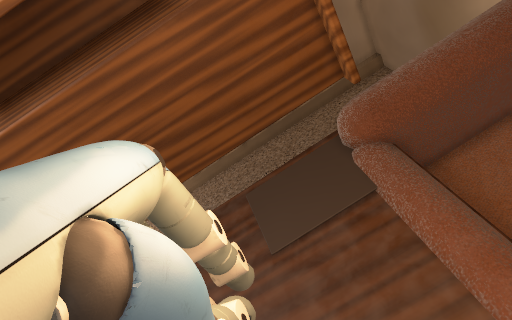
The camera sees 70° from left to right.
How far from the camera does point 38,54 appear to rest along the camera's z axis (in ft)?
4.125

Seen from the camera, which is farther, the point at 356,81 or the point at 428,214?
the point at 356,81

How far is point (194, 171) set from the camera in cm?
124.4

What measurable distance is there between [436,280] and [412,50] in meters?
1.619

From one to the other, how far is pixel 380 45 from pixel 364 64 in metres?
0.148

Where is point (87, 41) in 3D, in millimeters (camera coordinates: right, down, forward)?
(-594, -418, 1280)

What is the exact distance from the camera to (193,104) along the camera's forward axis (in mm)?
1114

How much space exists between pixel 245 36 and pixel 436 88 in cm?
53.0

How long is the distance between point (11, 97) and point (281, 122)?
4.984 ft

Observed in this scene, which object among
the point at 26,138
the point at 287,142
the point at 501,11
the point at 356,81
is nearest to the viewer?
the point at 501,11

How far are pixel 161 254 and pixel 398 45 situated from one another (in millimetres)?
2215

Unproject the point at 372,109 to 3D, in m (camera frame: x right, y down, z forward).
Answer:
(0.283, -0.123, 0.883)

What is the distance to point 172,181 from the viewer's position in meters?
0.205

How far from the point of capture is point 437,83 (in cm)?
86.9

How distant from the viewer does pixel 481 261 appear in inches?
23.63

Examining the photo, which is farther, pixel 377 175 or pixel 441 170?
pixel 441 170

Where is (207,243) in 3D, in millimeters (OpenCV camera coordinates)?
(-32, 54, 236)

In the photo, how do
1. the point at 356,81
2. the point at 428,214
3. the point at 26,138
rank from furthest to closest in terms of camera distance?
the point at 356,81, the point at 26,138, the point at 428,214

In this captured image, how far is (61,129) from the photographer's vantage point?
1.037m

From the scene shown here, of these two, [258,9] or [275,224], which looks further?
[258,9]

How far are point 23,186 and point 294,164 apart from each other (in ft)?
3.032

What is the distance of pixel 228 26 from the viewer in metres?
1.020

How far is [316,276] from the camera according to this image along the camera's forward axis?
75.6 cm
